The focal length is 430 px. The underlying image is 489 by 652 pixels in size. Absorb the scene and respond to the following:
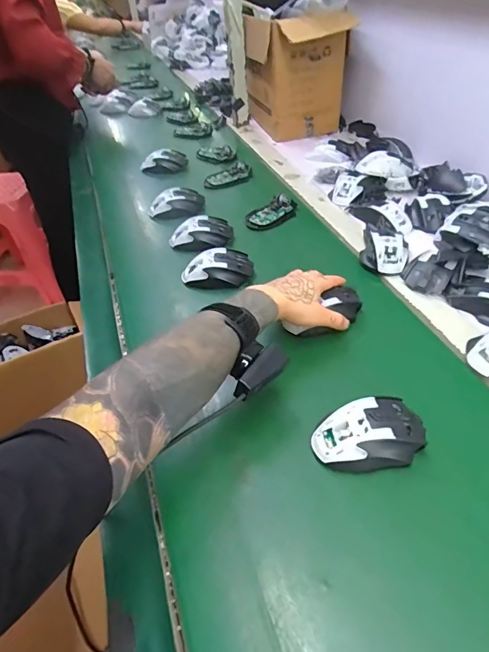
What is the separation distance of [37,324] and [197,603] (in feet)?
3.35

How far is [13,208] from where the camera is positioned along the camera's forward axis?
1592mm

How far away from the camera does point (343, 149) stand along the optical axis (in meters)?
0.99

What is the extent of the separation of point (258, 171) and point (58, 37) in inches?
24.79

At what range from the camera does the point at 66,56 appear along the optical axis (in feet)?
3.51

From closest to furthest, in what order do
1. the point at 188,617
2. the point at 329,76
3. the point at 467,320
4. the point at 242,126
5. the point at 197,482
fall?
1. the point at 188,617
2. the point at 197,482
3. the point at 467,320
4. the point at 329,76
5. the point at 242,126

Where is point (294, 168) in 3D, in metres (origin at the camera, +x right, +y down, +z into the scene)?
(0.116, -0.362, 0.983)

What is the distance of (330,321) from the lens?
55.1cm

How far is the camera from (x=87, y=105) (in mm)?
1406

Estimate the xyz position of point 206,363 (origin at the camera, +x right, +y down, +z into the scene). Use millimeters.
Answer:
(-34, 34, 388)

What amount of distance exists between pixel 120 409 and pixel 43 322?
102.2cm

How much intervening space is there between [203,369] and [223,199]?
615mm

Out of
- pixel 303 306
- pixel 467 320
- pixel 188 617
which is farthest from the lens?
pixel 467 320

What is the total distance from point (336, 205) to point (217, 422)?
0.53 metres

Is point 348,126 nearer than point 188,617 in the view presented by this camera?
No

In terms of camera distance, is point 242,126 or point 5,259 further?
point 5,259

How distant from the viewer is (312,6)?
90.8 cm

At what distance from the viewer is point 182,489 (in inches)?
17.44

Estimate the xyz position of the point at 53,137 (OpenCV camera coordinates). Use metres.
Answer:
(-0.636, -0.626, 1.422)

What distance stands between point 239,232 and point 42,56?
70.3 cm

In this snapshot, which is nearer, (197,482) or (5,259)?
(197,482)

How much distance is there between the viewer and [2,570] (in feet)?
0.66

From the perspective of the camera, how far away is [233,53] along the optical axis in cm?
107.5
